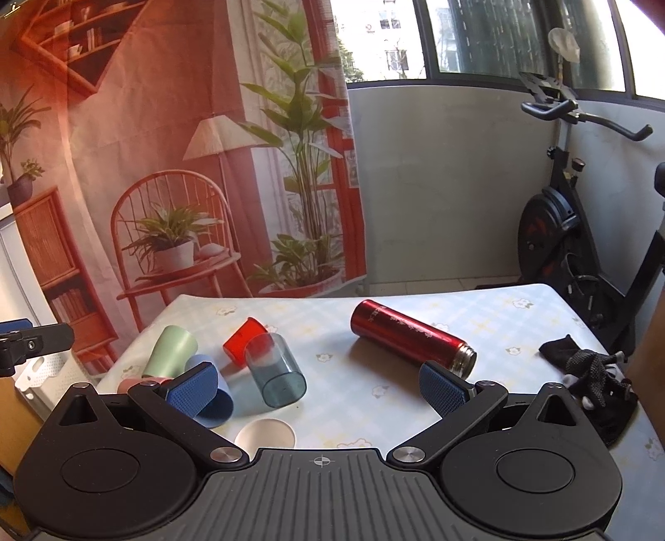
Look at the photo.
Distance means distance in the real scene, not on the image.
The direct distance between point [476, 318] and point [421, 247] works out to 1.050 metres.
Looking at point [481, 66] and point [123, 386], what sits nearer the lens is point [123, 386].
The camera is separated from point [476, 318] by 0.512 metres.
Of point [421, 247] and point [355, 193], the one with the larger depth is point [421, 247].
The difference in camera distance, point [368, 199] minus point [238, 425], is 1.028 metres.
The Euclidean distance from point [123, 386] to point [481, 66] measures 1.838 metres.
